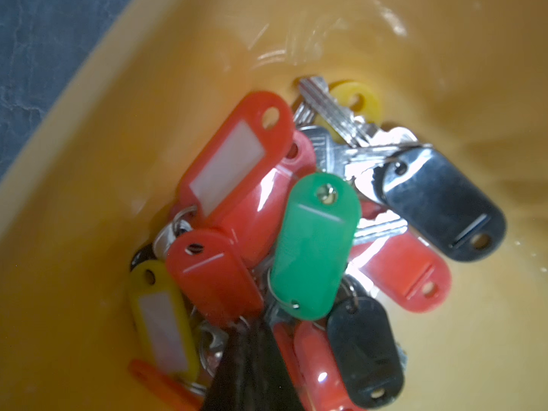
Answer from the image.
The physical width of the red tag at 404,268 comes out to 0.022 meters.
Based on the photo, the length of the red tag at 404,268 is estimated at 0.033 meters.
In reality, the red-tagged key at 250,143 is 0.021 meters wide.
